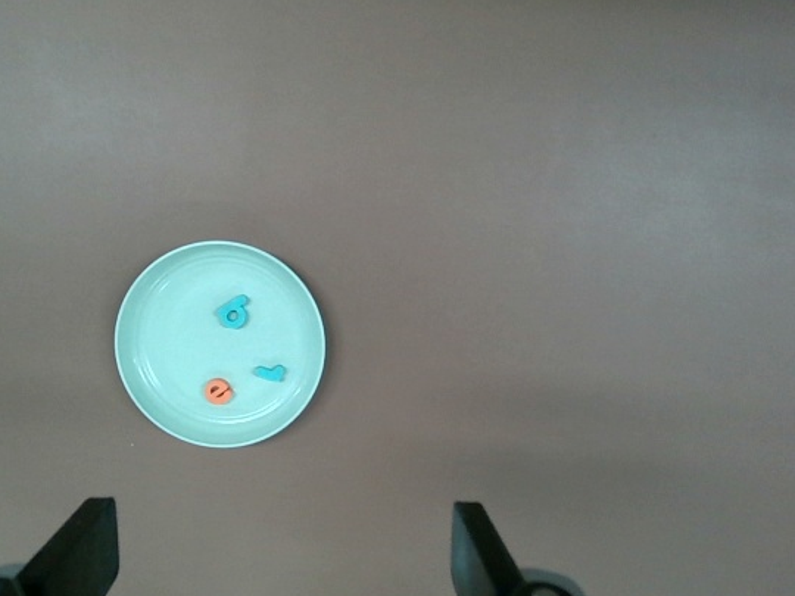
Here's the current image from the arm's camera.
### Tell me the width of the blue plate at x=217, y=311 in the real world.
19.8 cm.

